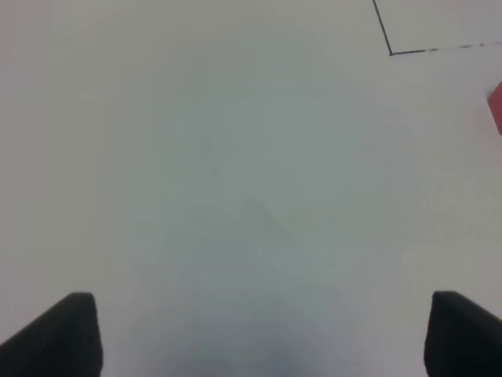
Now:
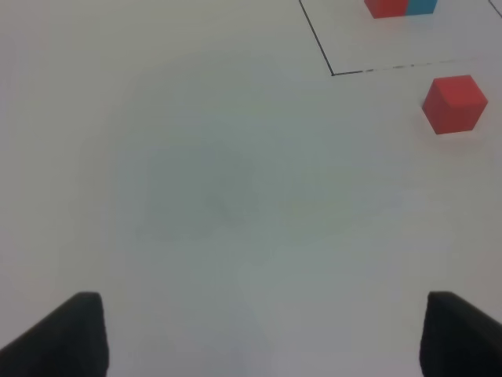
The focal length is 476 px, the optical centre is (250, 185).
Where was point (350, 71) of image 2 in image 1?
[410, 50]
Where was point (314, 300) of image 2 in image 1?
[358, 322]
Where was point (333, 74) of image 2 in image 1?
[392, 53]
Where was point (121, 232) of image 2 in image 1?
[166, 236]
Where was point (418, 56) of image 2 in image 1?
[489, 32]
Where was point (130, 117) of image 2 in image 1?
[172, 102]
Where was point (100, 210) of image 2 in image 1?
[143, 210]
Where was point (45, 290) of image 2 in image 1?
[93, 295]
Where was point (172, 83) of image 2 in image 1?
[216, 61]
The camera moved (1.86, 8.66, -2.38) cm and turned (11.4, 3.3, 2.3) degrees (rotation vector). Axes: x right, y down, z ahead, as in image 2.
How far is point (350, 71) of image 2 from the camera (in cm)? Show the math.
Match in image 1: (410, 50)
Lens distortion: small
Without the rotation = (410, 50) rotated by (-11.4, -3.3, -2.3) degrees = (371, 144)
Disparity in y = 144 - 71 = 73 px
Pixels from centre = 144 - 185 = -41 px
Depth = (focal length * move down - pixels from centre * move ahead) / disparity = (476 * 8.66 - (-41) * (-2.38)) / 73 = (4122.16 - 97.58) / 73 = 4024.58 / 73 = 55.1 cm
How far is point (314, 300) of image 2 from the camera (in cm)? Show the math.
Match in image 1: (358, 322)
Lens distortion: small
Without the rotation = (358, 322) rotated by (-11.4, -3.3, -2.3) degrees = (345, 425)
Disparity in y = 425 - 300 = 125 px
Pixels from centre = 425 - 185 = 240 px
Depth = (focal length * move down - pixels from centre * move ahead) / disparity = (476 * 8.66 - 240 * (-2.38)) / 125 = (4122.16 - (-571.2)) / 125 = 4693.36 / 125 = 37.5 cm
